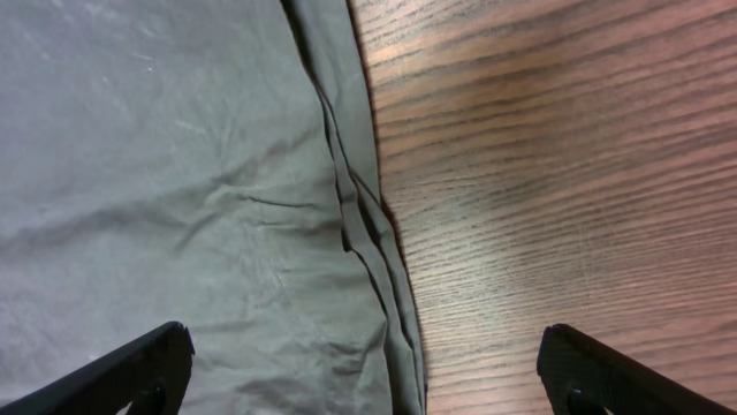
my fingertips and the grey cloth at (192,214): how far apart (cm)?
15.5
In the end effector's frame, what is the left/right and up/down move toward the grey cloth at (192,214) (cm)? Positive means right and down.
(-9.8, 2.1)
